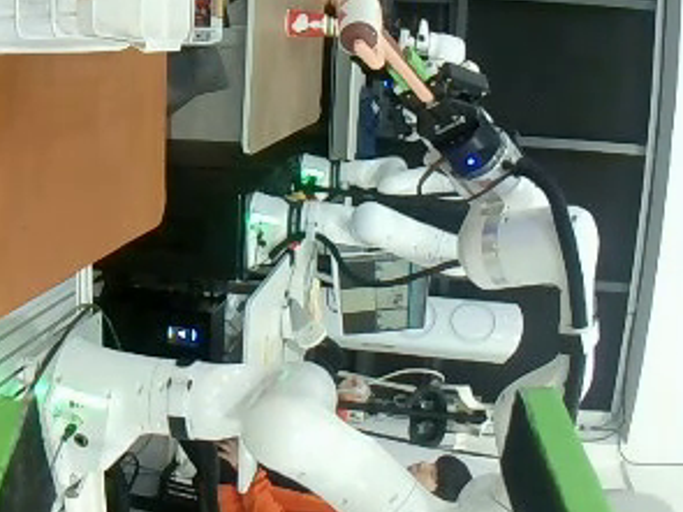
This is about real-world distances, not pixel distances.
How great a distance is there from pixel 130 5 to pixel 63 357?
0.571 metres

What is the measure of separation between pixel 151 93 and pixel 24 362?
423 mm

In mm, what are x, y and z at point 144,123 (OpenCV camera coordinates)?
(-278, -185, 1154)

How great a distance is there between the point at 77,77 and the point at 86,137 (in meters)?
0.078

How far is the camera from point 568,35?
3944 mm

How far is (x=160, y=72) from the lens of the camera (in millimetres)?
1190

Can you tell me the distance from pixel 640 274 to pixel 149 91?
3.616 m

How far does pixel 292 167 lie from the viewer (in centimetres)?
228.7

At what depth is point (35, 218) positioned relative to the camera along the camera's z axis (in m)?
0.842

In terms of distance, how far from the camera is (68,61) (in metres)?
0.881

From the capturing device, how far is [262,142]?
2.074 m

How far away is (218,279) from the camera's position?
2.032 meters

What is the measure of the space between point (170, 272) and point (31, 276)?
127.9 centimetres

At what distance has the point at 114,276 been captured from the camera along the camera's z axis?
2.276 m

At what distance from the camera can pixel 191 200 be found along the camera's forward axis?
1987 millimetres

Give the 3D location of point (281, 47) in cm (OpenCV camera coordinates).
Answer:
(-15.7, -55.5, 218.8)

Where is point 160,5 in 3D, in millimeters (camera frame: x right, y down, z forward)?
(-168, -234, 750)

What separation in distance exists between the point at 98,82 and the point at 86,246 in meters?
0.201
